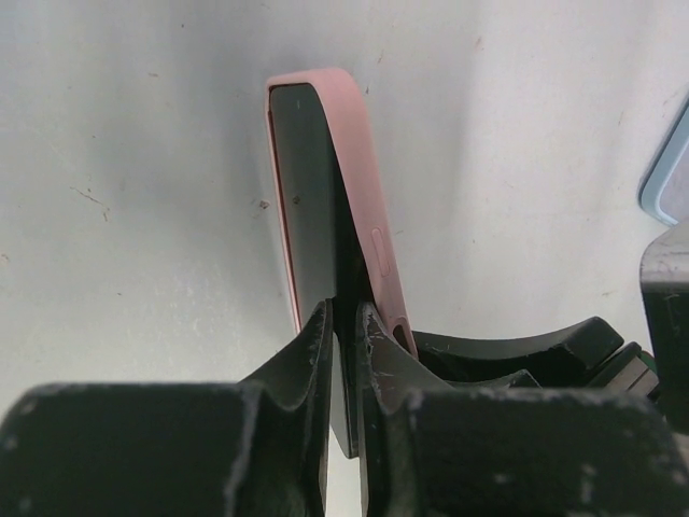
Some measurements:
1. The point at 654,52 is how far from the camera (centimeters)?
25.5 cm.
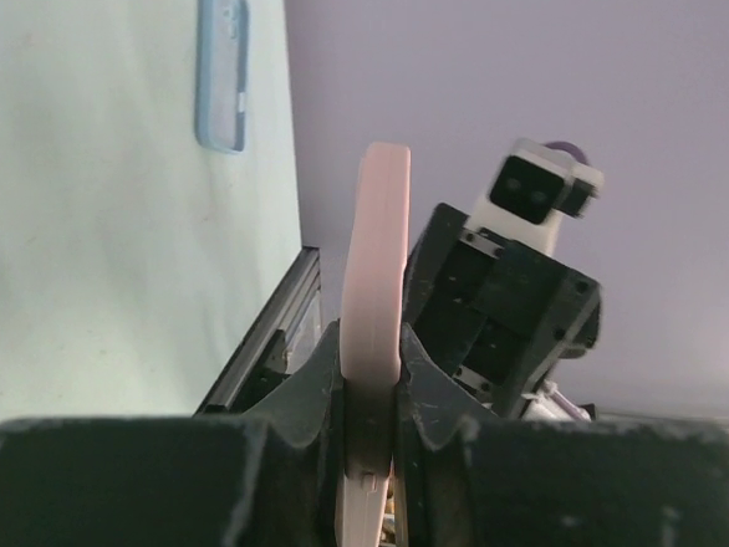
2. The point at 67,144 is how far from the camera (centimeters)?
28.0 cm.
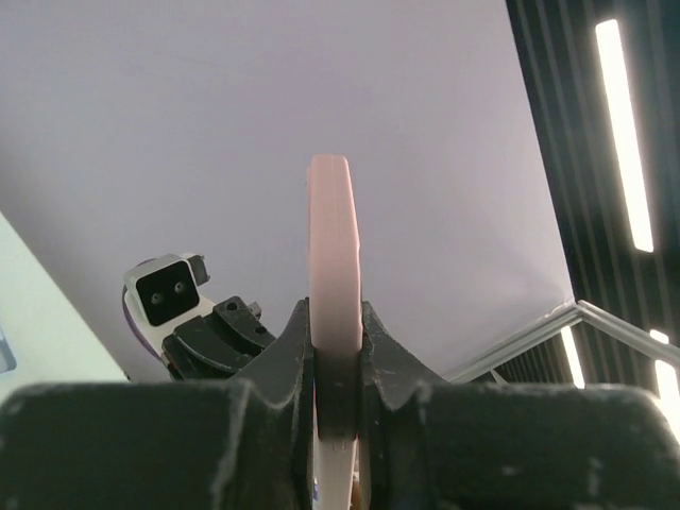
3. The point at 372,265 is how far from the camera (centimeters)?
85.9 cm.
